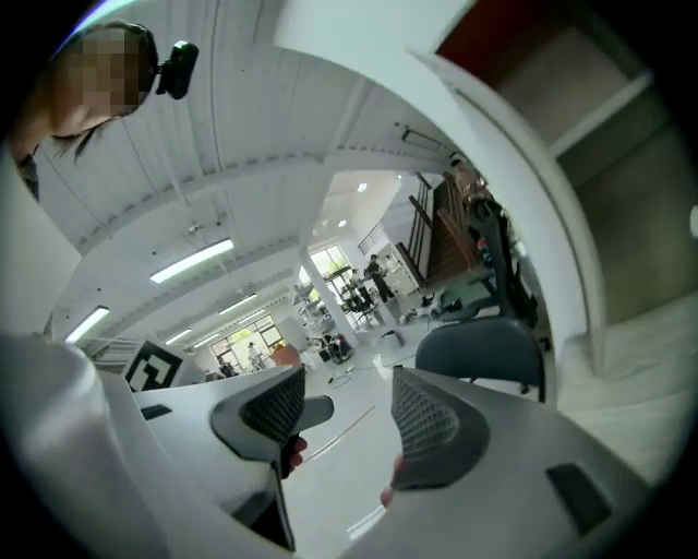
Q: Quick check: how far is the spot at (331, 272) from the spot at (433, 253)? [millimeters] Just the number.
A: 2791
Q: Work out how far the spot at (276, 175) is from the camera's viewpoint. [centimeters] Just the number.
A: 167.9
